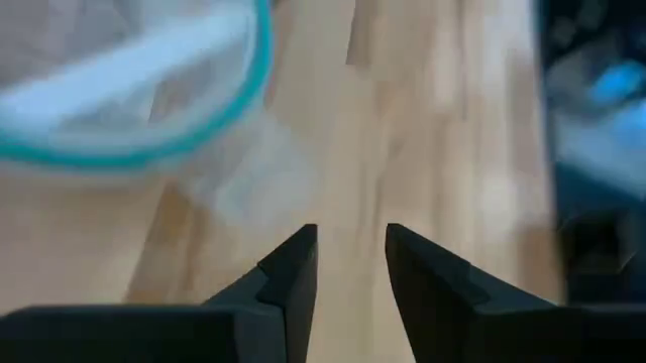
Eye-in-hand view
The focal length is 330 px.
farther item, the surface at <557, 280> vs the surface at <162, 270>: The surface at <557, 280>
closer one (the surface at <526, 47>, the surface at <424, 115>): The surface at <424, 115>
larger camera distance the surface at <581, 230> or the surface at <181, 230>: The surface at <581, 230>
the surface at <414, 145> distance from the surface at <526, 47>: 238 mm
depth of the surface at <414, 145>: 258 mm
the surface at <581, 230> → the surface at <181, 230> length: 340 mm
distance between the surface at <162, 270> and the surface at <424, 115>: 223 mm
